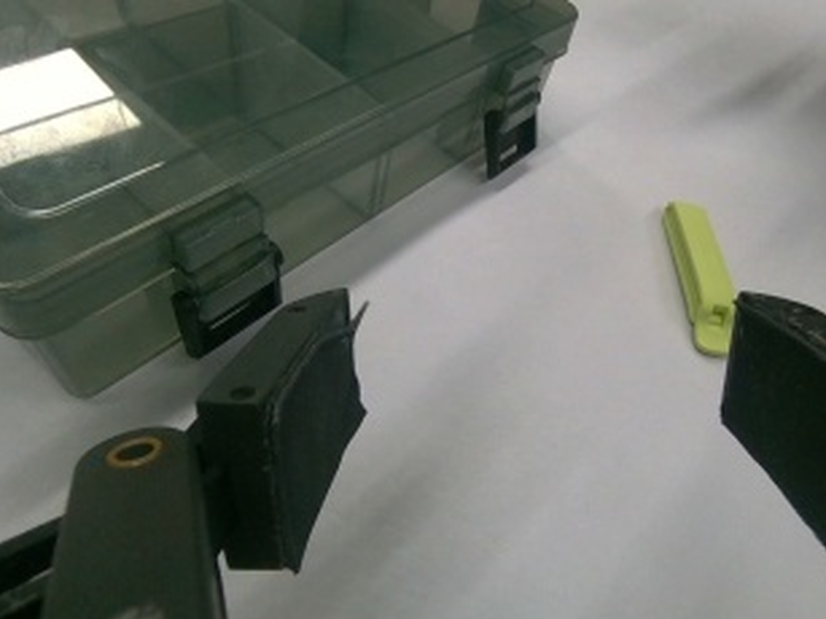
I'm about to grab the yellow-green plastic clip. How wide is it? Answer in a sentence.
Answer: For the yellow-green plastic clip, the width is 17mm.
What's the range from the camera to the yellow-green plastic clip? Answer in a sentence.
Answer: The yellow-green plastic clip has a depth from the camera of 202mm.
